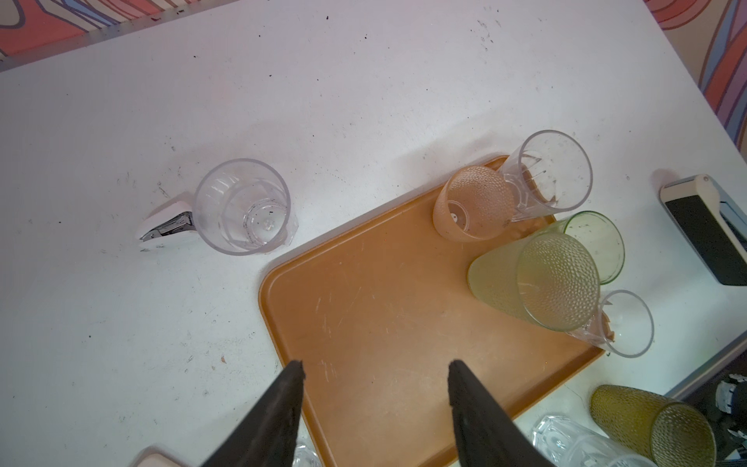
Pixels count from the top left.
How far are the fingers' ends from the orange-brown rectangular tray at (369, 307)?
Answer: Approximately 22.3 cm.
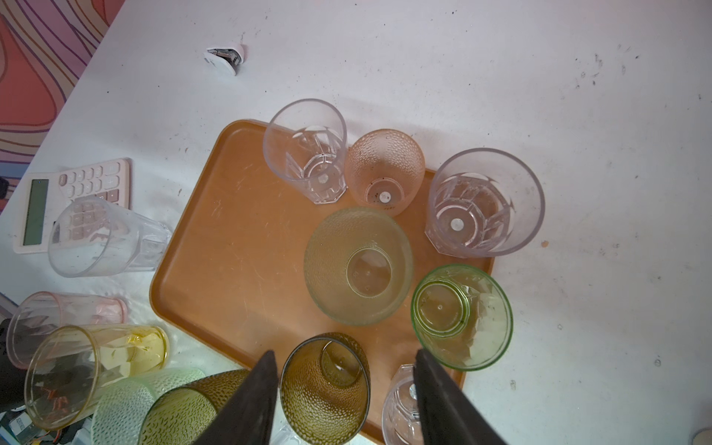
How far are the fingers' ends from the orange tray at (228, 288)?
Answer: Approximately 26.2 cm.
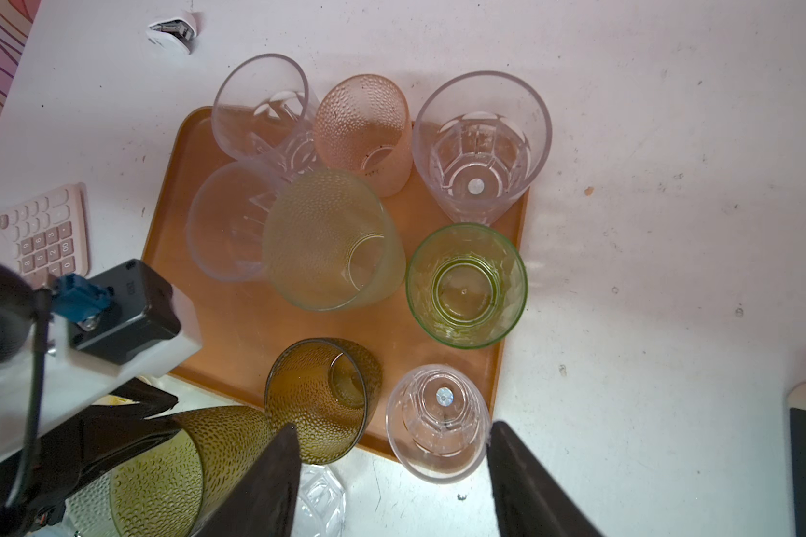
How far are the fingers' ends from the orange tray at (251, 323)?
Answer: Approximately 26.2 cm.
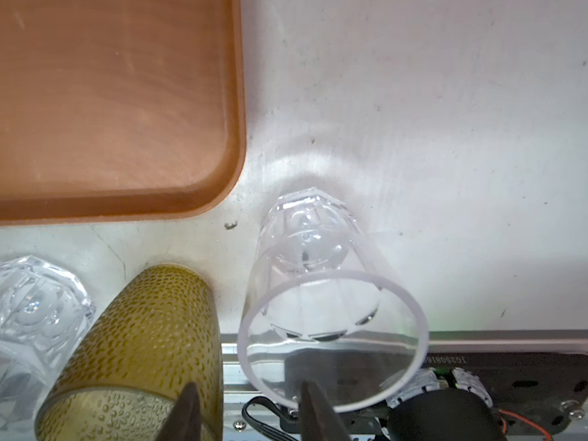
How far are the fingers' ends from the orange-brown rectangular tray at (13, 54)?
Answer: Approximately 14.9 cm.
